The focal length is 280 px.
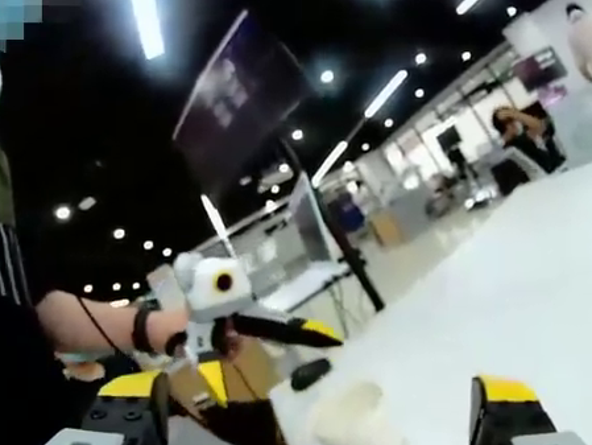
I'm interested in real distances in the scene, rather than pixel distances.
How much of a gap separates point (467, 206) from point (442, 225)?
698mm

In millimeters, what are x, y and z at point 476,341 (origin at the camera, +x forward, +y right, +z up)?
(316, 260, -166)

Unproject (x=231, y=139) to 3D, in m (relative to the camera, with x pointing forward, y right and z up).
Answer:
(0.778, -0.189, 0.244)

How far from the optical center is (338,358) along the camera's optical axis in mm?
544

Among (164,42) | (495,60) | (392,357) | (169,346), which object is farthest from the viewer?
(495,60)

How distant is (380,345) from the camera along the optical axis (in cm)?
49.3

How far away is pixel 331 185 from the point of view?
239.54 inches

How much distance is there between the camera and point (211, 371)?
0.244 metres

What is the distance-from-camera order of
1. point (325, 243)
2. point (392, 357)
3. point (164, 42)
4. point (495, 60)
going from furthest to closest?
point (495, 60) → point (164, 42) → point (325, 243) → point (392, 357)

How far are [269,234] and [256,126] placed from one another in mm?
5711

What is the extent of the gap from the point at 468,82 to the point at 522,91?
129.4 cm

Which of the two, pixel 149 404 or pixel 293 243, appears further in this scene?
pixel 293 243

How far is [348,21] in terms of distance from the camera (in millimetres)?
2646

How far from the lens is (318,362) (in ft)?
1.743

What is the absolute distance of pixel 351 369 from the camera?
0.467 metres

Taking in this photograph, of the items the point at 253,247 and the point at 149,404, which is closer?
the point at 149,404

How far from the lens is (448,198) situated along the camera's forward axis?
16.937 ft

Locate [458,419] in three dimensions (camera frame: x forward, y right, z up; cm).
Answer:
(20.7, 17.3, -20.7)

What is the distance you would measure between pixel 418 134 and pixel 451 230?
267.7cm

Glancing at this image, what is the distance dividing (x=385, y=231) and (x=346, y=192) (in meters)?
1.267

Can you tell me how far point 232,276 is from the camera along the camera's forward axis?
0.314 m

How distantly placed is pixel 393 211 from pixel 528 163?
12.372 feet

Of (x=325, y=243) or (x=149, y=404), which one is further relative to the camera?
(x=325, y=243)
